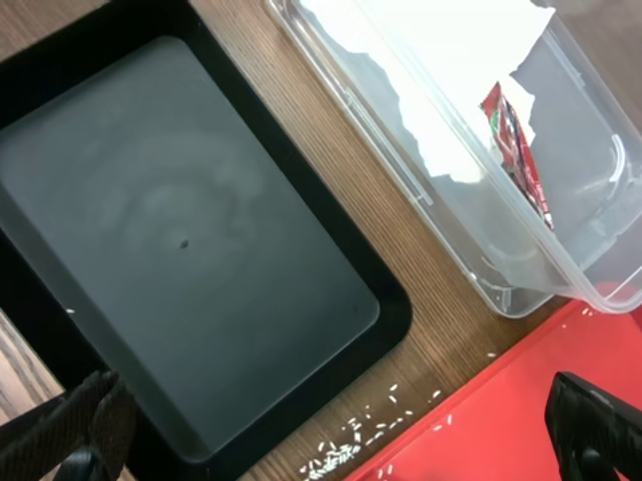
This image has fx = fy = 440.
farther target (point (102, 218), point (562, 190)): point (562, 190)
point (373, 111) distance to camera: 0.317 meters
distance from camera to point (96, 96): 0.295 meters
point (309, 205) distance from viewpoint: 0.307 meters
